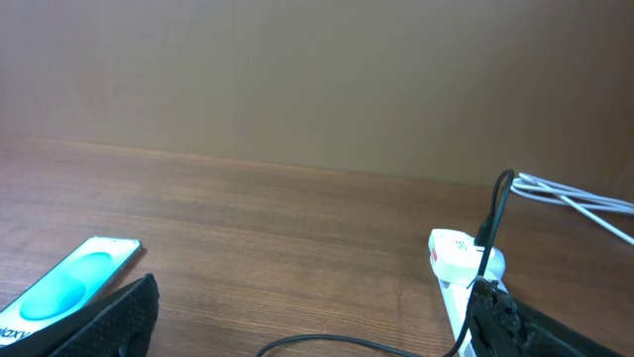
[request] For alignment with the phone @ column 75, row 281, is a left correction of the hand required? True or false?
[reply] true
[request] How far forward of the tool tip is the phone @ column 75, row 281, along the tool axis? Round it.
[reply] approximately 18 cm
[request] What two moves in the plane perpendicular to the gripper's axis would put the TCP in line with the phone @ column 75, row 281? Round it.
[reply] left by 24 cm, down by 16 cm
